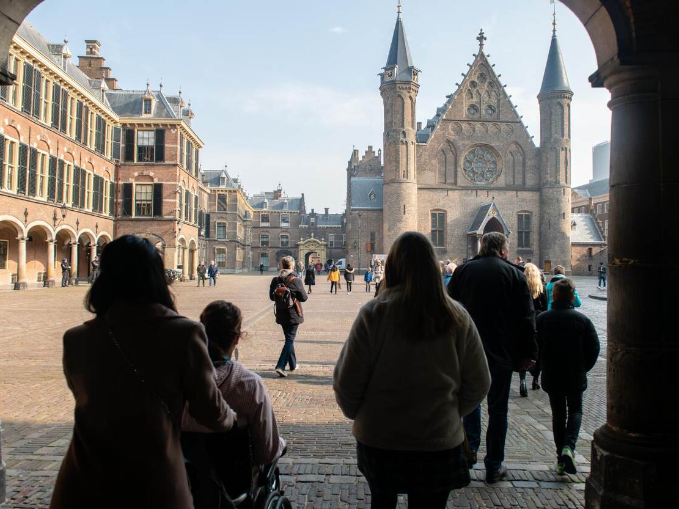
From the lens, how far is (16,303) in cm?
1701

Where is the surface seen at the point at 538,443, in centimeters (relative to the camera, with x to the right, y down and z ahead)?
(194, 185, 488)

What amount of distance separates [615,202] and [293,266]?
18.5 ft

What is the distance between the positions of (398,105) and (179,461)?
3927 cm

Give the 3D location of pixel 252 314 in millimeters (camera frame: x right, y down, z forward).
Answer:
(-2567, 1792, 15000)

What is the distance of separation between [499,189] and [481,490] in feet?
129

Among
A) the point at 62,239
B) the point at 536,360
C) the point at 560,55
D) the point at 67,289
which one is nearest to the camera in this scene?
the point at 536,360

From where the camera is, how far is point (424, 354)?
2.26 meters

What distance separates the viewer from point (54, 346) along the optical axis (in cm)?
957

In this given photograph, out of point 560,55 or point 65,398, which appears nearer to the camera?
point 65,398

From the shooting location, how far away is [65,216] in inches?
1068

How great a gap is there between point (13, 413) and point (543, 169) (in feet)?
135

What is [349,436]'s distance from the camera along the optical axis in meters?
5.01

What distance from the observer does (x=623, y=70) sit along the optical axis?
11.3ft

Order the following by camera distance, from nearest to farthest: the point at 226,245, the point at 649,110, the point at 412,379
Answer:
the point at 412,379
the point at 649,110
the point at 226,245

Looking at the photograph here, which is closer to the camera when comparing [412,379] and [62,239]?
[412,379]

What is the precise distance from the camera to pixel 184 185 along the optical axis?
1407 inches

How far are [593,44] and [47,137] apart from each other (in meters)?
27.5

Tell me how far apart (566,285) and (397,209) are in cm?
3469

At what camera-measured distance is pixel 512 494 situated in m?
3.74

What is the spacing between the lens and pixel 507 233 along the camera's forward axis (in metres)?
39.9

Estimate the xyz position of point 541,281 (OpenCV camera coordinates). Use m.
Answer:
(2.68, 0.36, 6.63)

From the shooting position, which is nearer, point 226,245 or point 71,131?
point 71,131
